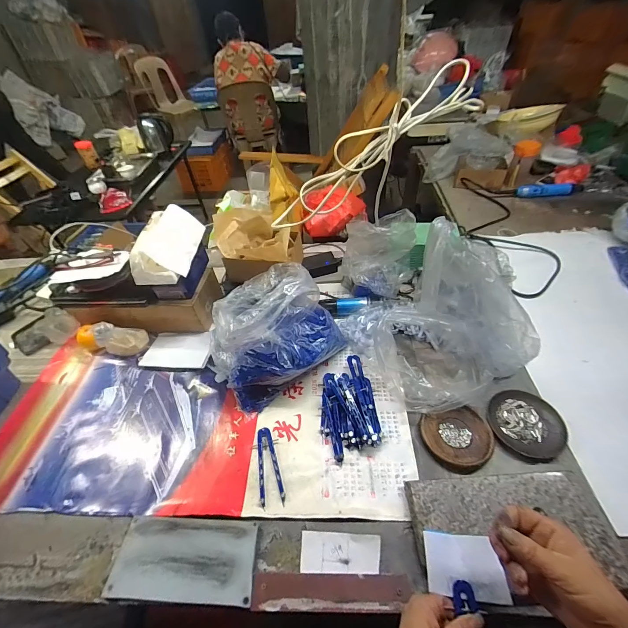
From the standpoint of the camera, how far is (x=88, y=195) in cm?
156.0

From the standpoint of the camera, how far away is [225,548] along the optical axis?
452 millimetres

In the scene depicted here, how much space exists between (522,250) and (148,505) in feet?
3.213

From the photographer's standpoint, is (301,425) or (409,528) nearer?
(409,528)

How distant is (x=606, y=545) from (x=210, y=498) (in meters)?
0.548

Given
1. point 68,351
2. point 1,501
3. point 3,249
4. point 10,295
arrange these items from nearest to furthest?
point 1,501, point 68,351, point 10,295, point 3,249

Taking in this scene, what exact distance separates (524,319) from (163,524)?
0.647 m

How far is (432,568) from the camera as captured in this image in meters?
0.403

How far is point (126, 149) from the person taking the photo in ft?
6.495

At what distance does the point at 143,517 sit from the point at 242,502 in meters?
0.155

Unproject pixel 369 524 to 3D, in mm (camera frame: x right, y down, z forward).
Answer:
(80, 304, 457)

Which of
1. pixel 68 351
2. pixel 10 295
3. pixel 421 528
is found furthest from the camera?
pixel 10 295

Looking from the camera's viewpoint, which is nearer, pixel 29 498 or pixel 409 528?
pixel 409 528

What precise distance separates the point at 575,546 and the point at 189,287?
70.3 centimetres

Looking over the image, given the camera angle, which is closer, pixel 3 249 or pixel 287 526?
pixel 287 526

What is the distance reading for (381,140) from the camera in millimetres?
564

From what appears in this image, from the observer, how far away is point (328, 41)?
151.5 cm

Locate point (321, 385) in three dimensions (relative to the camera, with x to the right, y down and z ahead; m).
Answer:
(0.015, 0.142, 0.627)

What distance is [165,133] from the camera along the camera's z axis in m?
1.998

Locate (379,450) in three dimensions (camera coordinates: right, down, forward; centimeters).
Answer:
(11.1, 23.1, 53.2)

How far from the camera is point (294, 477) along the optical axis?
516 mm

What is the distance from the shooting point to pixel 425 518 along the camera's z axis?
44.3 cm

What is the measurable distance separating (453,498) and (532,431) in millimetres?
193
